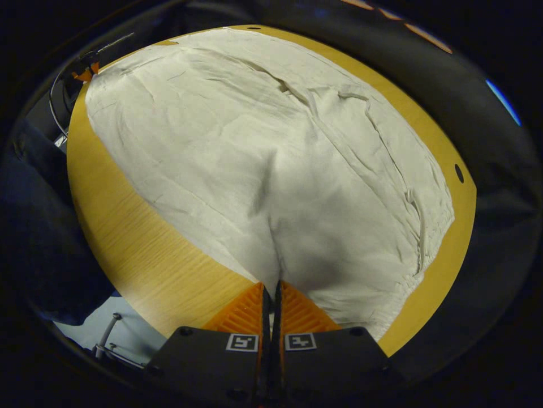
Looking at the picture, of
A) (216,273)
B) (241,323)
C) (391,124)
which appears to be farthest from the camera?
(391,124)

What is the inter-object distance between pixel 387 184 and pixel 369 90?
0.242 m

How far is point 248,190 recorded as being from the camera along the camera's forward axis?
134 millimetres

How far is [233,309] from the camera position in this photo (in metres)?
0.091

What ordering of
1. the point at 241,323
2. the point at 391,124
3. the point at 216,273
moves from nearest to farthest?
the point at 241,323, the point at 216,273, the point at 391,124

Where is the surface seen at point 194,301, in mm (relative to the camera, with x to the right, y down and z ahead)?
(-64, 91, 121)

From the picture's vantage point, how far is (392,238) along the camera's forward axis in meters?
0.144

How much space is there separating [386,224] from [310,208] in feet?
0.263

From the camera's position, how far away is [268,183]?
0.138m

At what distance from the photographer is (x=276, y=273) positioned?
4.90 inches

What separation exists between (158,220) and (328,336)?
15.0cm

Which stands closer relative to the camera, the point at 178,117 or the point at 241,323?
the point at 241,323

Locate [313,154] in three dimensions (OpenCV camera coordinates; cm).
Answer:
(3.7, -4.9, 15.1)

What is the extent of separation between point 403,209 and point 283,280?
0.147m

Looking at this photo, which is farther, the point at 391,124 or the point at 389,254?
the point at 391,124

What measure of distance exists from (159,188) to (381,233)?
0.649ft

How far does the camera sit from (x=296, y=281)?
0.408 feet

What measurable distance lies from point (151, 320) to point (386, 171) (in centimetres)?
29.5

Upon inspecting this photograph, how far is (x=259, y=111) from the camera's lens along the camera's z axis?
0.519 feet

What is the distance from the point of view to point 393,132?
0.691 feet

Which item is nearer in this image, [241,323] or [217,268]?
[241,323]

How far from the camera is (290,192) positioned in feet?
0.457

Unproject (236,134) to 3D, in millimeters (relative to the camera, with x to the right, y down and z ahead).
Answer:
(-31, -69, 146)
